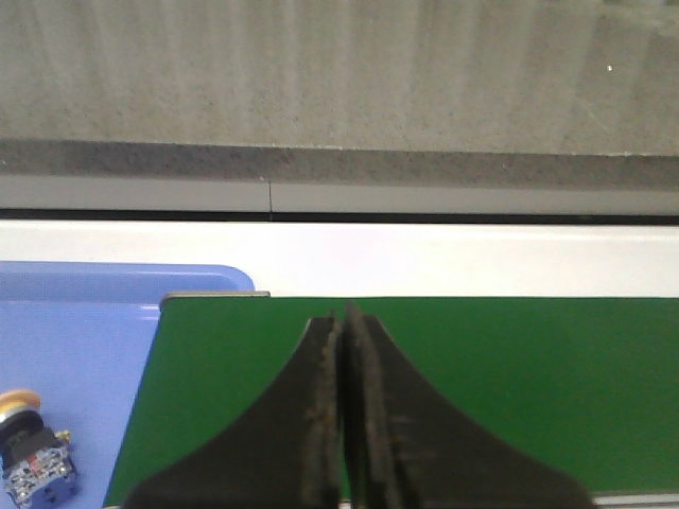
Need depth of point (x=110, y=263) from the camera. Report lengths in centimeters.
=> 46.4 centimeters
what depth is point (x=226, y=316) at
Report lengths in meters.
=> 0.370 meters
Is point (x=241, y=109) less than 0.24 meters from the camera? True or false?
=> false
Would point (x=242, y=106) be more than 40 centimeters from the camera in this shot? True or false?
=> true
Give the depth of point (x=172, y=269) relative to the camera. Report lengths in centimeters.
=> 46.1 centimeters
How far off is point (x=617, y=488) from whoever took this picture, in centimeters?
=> 28.5 centimeters
